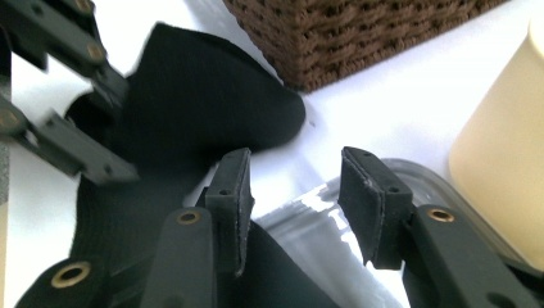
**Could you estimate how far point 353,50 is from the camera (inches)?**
6.5 inches.

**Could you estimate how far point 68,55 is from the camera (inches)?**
5.0 inches.

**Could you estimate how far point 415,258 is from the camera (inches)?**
2.7 inches.

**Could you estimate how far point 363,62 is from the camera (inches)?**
7.0 inches.

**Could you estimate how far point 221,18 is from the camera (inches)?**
9.1 inches.

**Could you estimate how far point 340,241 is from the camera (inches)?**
5.0 inches.

